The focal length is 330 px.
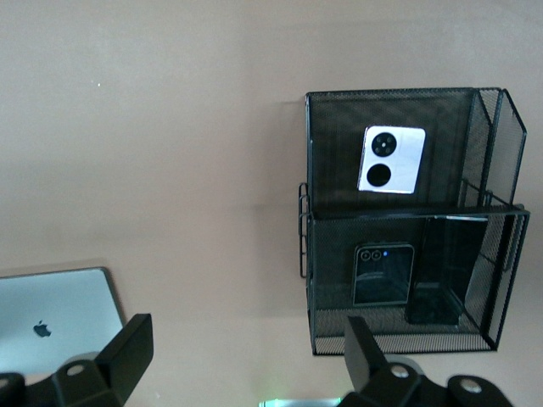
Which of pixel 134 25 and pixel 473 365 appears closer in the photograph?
pixel 134 25

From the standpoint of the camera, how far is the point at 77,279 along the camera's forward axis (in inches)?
22.48

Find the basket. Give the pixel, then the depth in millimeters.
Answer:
(331, 174), 508 millimeters

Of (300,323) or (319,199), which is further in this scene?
(300,323)

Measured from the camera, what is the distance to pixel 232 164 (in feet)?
1.665

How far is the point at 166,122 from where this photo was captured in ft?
1.599

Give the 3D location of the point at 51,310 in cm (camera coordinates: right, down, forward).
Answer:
(-40.6, 19.3, 59.3)

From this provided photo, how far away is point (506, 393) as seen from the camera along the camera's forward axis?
0.655 metres

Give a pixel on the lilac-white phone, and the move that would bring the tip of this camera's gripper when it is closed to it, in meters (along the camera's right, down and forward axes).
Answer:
[391, 159], offset (0.161, -0.117, 0.254)

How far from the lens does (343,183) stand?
51.3 cm

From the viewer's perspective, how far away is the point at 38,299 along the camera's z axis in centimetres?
58.6

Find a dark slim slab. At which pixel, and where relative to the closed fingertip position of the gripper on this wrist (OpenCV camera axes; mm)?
(433,303), offset (219, 68, 260)

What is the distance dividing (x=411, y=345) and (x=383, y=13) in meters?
0.453

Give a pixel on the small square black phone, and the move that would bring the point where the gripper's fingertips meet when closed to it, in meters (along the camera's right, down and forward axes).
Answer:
(384, 275), offset (0.149, 0.028, 0.245)

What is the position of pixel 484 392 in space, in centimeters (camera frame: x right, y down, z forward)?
(6.0, 5.4, 9.3)

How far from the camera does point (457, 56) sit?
453 mm

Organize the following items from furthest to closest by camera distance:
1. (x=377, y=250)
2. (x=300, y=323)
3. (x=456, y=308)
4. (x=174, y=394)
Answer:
(x=174, y=394)
(x=300, y=323)
(x=456, y=308)
(x=377, y=250)

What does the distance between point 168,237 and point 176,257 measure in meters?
0.038

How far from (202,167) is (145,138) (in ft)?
0.311

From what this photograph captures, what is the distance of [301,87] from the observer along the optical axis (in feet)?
1.540

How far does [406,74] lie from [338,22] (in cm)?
12.0
